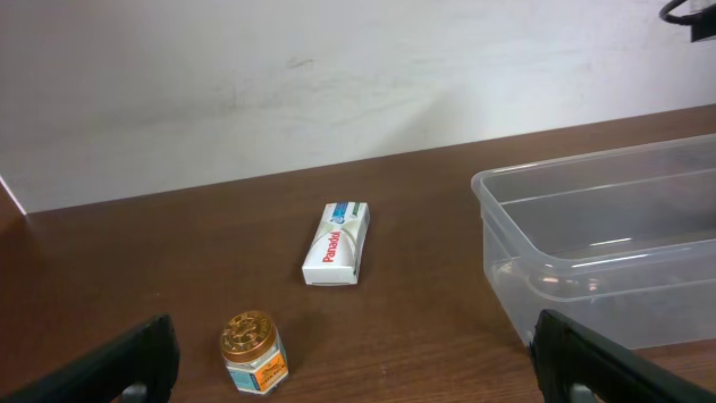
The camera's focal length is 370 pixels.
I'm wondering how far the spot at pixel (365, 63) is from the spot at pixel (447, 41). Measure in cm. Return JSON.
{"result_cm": 12.5}

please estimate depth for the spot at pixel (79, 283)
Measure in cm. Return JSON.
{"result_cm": 42.7}

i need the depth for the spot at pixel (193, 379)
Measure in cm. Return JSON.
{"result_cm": 29.0}

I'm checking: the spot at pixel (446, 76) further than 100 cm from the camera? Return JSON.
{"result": false}

